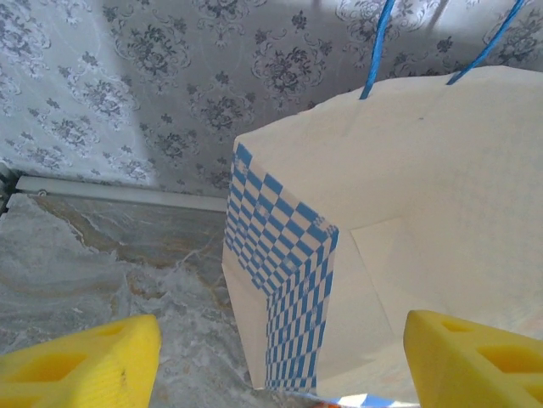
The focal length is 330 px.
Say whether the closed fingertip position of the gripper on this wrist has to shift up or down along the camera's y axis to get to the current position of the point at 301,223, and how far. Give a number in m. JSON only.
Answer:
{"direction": "up", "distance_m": 0.025}

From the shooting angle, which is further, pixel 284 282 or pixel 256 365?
pixel 256 365

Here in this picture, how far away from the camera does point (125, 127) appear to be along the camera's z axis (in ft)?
1.202

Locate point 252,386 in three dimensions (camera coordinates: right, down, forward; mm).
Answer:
(-26, 206, 375)

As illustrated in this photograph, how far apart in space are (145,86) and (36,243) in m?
0.260

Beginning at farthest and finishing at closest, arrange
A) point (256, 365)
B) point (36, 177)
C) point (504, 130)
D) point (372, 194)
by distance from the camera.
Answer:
point (36, 177)
point (372, 194)
point (256, 365)
point (504, 130)

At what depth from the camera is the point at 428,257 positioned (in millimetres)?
478

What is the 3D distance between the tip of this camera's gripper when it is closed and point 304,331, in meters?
0.106

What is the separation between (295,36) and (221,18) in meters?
0.058

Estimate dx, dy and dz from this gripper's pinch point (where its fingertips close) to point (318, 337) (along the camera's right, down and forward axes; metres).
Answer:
(0.020, 0.030, 0.068)

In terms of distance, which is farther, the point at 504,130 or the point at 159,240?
the point at 159,240

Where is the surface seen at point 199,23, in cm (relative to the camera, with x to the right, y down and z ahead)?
(-5.8, -13.9, 25.3)

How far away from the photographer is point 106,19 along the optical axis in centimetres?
25.4

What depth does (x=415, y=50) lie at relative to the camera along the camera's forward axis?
0.264 meters

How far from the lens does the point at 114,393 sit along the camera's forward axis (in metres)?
0.069

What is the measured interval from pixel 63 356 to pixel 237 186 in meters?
0.158

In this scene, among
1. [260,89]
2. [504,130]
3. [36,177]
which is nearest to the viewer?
[260,89]

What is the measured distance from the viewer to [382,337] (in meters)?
0.419

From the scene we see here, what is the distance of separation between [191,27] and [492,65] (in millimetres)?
248

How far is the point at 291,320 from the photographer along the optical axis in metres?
0.226

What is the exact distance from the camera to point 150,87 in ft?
1.026

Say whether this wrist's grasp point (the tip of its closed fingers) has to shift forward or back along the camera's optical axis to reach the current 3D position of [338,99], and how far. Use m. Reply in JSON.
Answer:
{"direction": "forward", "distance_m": 0.121}

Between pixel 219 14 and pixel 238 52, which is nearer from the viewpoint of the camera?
pixel 219 14

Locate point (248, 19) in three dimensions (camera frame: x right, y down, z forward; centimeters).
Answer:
(-2.1, -13.9, 24.8)

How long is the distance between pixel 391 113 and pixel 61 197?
42.6cm

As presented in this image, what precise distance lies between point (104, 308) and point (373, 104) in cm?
36.8

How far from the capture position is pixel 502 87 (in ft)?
0.922
